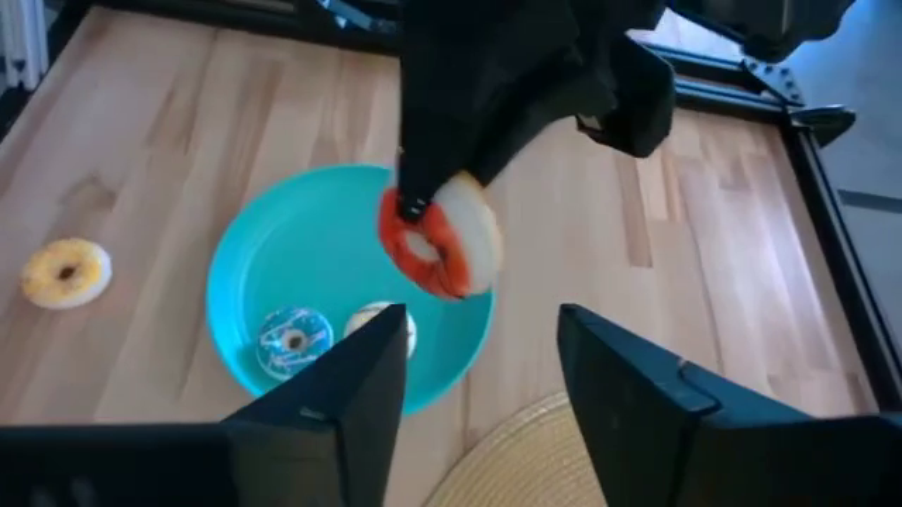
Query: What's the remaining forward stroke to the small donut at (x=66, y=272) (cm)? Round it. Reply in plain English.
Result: Measured along the approach axis, the fingertips are short of the small donut at (x=66, y=272) by 18 centimetres.
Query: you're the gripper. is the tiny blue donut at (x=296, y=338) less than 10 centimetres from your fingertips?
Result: no
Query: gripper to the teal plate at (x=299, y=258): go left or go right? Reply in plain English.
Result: The teal plate at (x=299, y=258) lies to the gripper's left.
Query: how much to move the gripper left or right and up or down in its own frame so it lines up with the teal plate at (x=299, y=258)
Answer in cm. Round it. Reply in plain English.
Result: Aligning the claw with the teal plate at (x=299, y=258) in the gripper's frame takes 12 centimetres to the left and 7 centimetres down.
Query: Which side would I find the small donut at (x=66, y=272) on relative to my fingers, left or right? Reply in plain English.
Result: Relative to my fingers, the small donut at (x=66, y=272) is on my left.
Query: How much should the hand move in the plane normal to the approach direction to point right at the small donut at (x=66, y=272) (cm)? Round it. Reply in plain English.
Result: In the gripper frame, pointing the fingers straight at the small donut at (x=66, y=272) calls for a shift of 26 centimetres to the left and 6 centimetres down.
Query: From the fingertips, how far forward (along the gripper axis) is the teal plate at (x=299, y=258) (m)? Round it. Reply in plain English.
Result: The forward distance from the fingertips along the tool axis to the teal plate at (x=299, y=258) is 0.22 metres.
